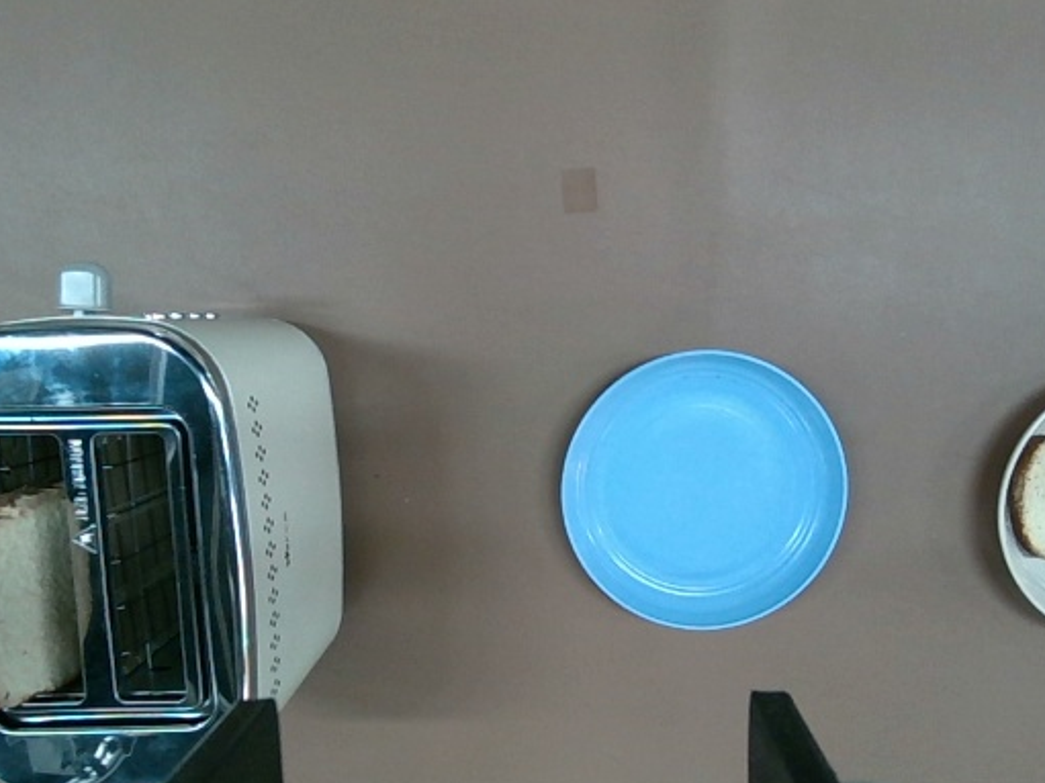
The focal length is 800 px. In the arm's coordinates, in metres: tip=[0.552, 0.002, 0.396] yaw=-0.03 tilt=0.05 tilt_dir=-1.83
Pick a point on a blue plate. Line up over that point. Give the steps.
Blue plate: at (702, 495)
Spot straight below the gripper: (564, 421)
Gap right in the image ≈ 0.098 m
Gap up in the image ≈ -0.054 m
Image right, in the arm's axes = (cos(yaw), sin(yaw)) = (cos(-0.03), sin(-0.03)) = (1.000, -0.030)
Image up, in the arm's axes = (-sin(yaw), cos(yaw)) = (0.030, 1.000)
Move = gap right · image right + gap up · image up = 0.098 · (1.000, -0.030) + (-0.054) · (0.030, 1.000) = (0.096, -0.057) m
Goal = tip + move = (0.552, 0.002) + (0.096, -0.057) = (0.648, -0.055) m
Length of the move = √(0.096² + (-0.057)²) = 0.112 m
Lined up to begin with (within 0.02 m)? 0.112 ≥ 0.02, so no
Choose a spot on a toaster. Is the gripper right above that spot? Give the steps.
Toaster: at (180, 426)
Spot straight below the gripper: (564, 421)
Gap right in the image ≈ -0.182 m
Gap up in the image ≈ 0.029 m
Image right, in the arm's axes = (cos(yaw), sin(yaw)) = (cos(-0.03), sin(-0.03)) = (1.000, -0.030)
Image up, in the arm's axes = (-sin(yaw), cos(yaw)) = (0.030, 1.000)
Move = gap right · image right + gap up · image up = -0.182 · (1.000, -0.030) + 0.029 · (0.030, 1.000) = (-0.181, 0.034) m
Goal = tip + move = (0.552, 0.002) + (-0.181, 0.034) = (0.371, 0.036) m
Length of the move = √((-0.181)² + 0.034²) = 0.184 m
Lined up (within 0.02 m)? 0.184 ≥ 0.02, so no
